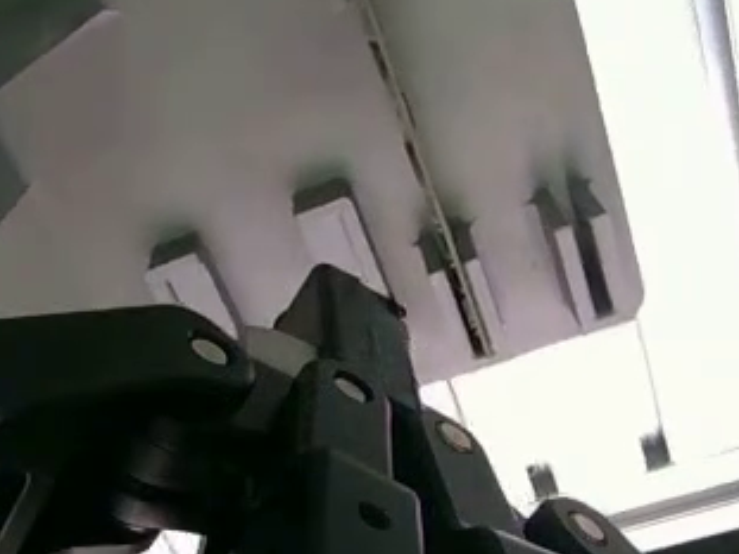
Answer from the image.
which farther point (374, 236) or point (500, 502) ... point (374, 236)
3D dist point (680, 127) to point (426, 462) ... 19.3cm
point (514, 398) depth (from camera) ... 32.3cm
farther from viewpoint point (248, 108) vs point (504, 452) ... point (504, 452)
